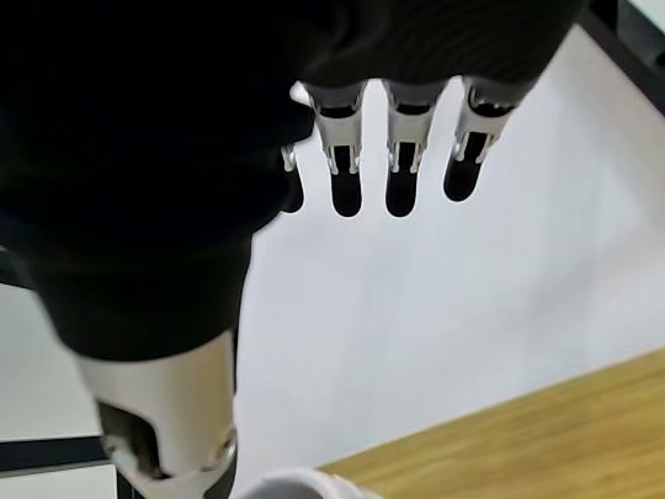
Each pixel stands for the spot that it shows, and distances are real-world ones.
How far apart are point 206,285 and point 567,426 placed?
21.1cm

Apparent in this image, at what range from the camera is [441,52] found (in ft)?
0.22

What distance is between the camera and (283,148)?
0.205 feet

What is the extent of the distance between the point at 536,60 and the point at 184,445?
0.322ft

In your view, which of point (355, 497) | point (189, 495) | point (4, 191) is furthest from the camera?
point (355, 497)

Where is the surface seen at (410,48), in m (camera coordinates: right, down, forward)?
(0.013, -0.032, 0.066)

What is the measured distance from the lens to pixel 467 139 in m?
0.13

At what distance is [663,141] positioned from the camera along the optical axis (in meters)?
0.28

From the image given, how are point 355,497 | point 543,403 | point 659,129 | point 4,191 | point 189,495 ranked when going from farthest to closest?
point 659,129, point 543,403, point 355,497, point 189,495, point 4,191

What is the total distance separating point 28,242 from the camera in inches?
2.09

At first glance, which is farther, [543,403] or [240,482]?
[240,482]

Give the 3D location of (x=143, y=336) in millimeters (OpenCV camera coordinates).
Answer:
(-31, 14, 62)

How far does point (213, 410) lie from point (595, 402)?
0.20m

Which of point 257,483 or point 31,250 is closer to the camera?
point 31,250

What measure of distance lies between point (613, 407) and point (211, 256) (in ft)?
0.72

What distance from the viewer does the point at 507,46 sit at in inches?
2.71

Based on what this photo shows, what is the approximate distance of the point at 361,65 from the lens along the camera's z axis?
7.1cm

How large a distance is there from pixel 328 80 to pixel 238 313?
0.158 feet

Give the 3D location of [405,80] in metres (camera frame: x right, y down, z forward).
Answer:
(0.014, -0.032, 0.077)

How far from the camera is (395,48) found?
6.6 cm

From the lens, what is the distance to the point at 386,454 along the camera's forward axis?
0.23m

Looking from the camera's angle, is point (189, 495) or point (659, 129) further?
point (659, 129)
